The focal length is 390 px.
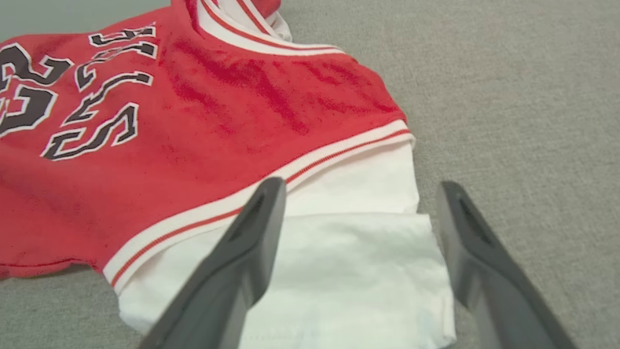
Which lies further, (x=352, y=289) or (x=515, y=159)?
(x=515, y=159)

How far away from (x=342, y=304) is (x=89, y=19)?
2.485ft

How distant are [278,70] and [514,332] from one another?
0.189 m

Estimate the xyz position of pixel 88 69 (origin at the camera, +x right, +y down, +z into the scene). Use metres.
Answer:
(-0.153, -0.073, 0.287)

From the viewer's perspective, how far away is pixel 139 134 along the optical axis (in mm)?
234

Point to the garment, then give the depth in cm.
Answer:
(196, 119), 23.3 cm

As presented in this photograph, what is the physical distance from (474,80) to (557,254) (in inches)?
4.72

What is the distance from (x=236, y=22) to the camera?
25.3 centimetres

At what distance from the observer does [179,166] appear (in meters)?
0.217

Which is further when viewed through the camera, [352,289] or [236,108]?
[236,108]

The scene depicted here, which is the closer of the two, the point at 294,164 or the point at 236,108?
the point at 294,164

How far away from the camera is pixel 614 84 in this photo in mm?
206

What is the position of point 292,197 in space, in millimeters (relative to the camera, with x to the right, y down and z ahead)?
(-8, 11, 191)

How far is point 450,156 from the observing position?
0.646 feet

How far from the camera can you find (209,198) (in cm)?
19.7

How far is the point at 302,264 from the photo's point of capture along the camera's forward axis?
166 millimetres

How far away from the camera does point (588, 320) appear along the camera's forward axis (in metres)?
0.140

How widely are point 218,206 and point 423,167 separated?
0.105 m
